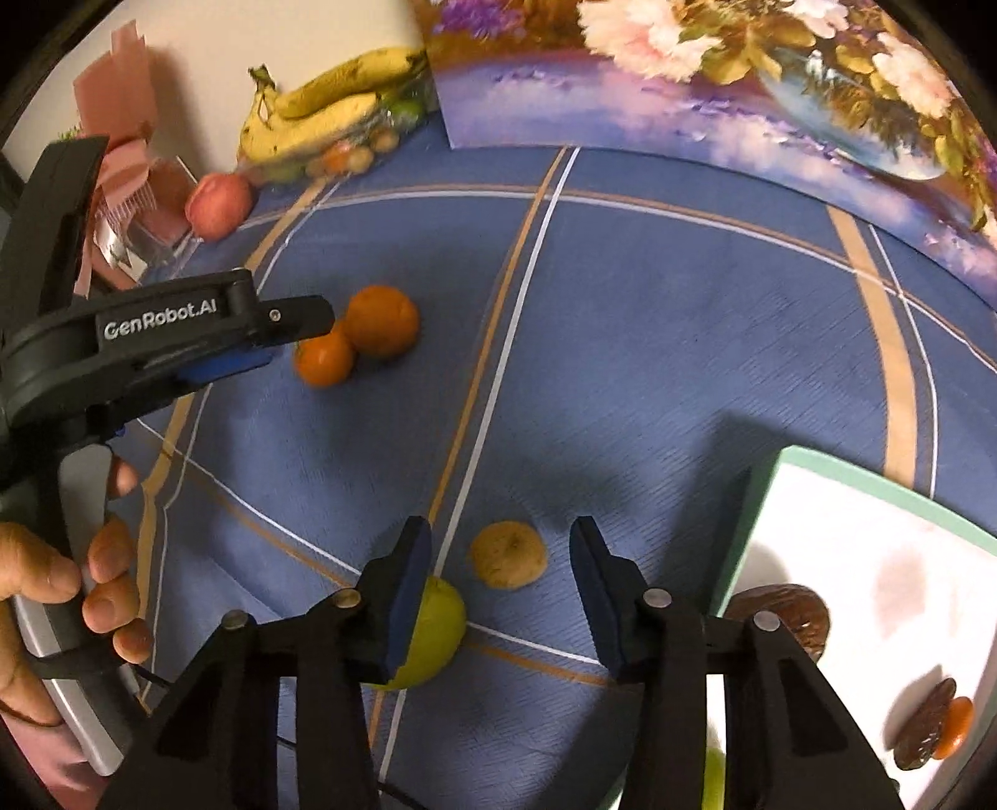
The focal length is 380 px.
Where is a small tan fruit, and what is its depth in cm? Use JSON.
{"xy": [508, 553], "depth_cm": 12.2}
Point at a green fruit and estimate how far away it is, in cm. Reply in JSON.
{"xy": [437, 630], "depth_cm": 11.0}
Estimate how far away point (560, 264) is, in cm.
17.4
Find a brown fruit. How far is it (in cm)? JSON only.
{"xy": [792, 614], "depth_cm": 8.4}
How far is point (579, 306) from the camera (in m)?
0.164
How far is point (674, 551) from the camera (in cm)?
12.5
